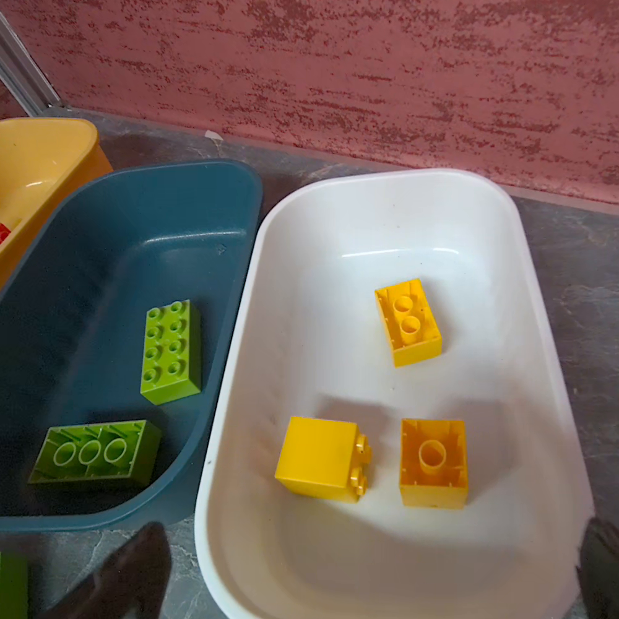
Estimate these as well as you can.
- in the frame, does the long green lego at (171, 376) sit left or right of the white tub at (372, 574)? Return JSON.
- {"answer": "left"}
- Which direction in the image, down or up, should the white tub at (372, 574) be moved toward the long green lego at (171, 376)? Return JSON.
- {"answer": "up"}
- Hey, if I nudge the gripper 10 inches forward, are the fingertips going to end up short of the long green lego at (171, 376)? Return JSON.
- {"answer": false}
